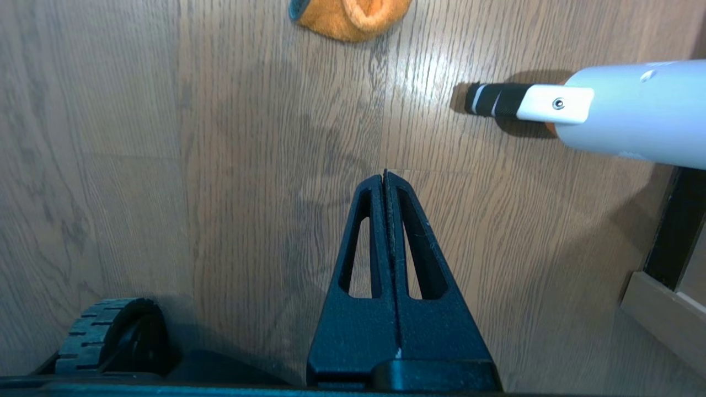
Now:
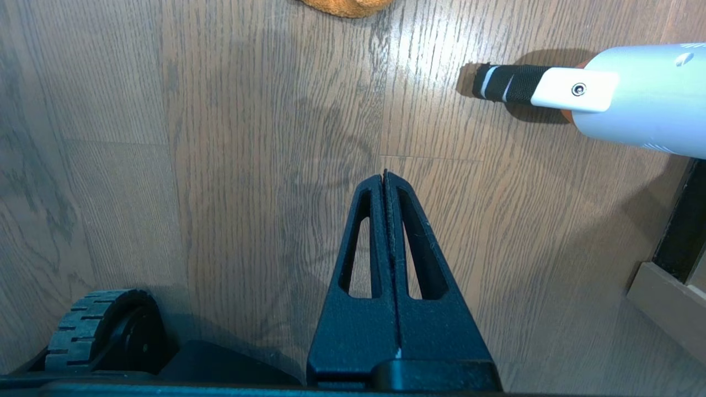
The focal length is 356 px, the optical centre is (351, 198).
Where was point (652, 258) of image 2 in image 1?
[643, 267]
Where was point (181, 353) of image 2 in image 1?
[185, 362]
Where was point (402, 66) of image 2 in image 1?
[400, 85]
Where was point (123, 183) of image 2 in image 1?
[136, 195]
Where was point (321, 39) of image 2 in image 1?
[325, 61]
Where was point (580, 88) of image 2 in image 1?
[560, 102]
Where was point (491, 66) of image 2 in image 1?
[480, 84]
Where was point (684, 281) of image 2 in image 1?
[673, 288]
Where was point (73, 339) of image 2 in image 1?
[83, 344]
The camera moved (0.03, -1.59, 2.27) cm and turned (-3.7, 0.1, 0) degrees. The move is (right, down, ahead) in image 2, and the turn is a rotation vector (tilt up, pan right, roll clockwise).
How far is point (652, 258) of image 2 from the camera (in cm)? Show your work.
Match in image 1: (643, 267)
Lens distortion: too large to triangulate
Estimated depth ~ 48.1 cm
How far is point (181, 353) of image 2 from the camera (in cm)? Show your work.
Match in image 1: (185, 362)
Lens distortion: small
Without the rotation = (185, 362) rotated by (3.7, -0.1, 0) degrees = (189, 335)
Parallax in y = 335 - 353 = -18 px
Pixels from centre = 335 - 198 = 137 px
Depth = (focal length * move down - pixels from centre * move ahead) / parallax = (356 * (-1.59) - 137 * 2.27) / (-18) = (-566.04 - 310.99) / (-18) = -877.03 / (-18) = 48.7 cm
